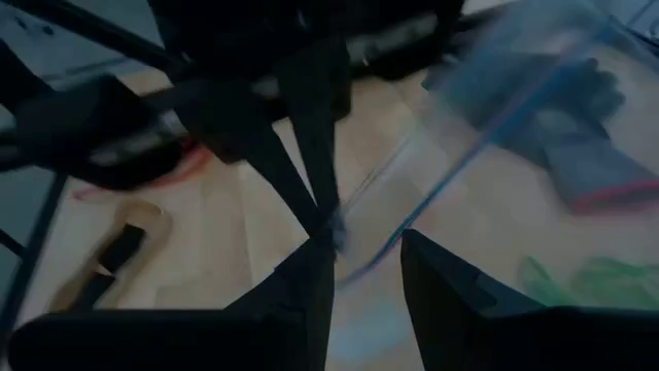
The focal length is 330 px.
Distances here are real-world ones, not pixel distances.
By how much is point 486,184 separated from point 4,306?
456 mm

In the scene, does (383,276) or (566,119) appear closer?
(383,276)

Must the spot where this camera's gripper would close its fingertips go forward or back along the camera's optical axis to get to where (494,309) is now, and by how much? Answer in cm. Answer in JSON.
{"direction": "back", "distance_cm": 5.2}

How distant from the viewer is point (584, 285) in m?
0.25

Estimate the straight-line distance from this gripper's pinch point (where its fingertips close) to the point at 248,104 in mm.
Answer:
67

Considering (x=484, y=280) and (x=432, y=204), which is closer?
(x=484, y=280)

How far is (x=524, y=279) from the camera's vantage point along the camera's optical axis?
0.850 ft

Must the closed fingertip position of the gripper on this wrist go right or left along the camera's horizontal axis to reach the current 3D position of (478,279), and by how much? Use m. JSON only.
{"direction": "right", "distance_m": 0.019}

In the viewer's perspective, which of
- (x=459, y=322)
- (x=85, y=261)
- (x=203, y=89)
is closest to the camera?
(x=459, y=322)

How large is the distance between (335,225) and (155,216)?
27.3 centimetres

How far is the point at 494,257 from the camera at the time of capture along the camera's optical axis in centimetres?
27.4

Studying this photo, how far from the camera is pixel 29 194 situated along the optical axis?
39.0 cm

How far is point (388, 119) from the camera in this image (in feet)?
1.33

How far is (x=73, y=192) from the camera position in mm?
384

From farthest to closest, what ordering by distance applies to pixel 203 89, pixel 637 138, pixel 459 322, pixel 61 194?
pixel 61 194, pixel 637 138, pixel 203 89, pixel 459 322

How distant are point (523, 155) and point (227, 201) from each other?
31.0cm

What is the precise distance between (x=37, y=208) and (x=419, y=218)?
0.42 meters

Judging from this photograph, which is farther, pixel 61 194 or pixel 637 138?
pixel 61 194

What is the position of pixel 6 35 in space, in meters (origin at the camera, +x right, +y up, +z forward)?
(-2.093, 0.968, 2.125)

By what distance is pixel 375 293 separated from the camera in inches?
10.48

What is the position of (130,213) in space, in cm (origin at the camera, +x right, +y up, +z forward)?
(-20.8, -2.8, 34.0)

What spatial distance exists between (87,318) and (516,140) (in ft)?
1.27

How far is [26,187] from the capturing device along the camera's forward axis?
1.308 feet

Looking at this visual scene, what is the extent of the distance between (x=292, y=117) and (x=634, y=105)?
43.3 centimetres

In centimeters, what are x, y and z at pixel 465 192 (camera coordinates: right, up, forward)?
(12.8, -0.5, 32.1)

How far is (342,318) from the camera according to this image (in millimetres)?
256

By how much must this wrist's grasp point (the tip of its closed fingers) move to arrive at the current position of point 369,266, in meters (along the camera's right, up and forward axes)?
(0.020, -0.048, 0.173)
